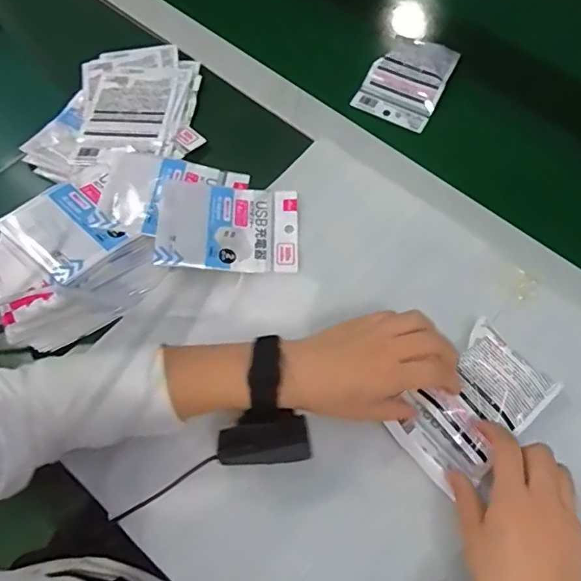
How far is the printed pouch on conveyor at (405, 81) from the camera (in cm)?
66.0
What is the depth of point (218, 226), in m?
0.52
